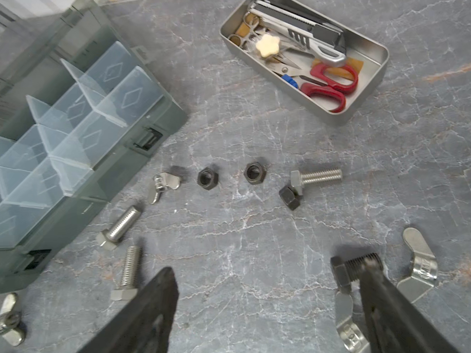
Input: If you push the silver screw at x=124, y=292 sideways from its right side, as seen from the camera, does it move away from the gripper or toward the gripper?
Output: Away from the gripper
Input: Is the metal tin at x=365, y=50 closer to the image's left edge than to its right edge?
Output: No
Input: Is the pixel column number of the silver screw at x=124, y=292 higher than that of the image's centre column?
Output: No
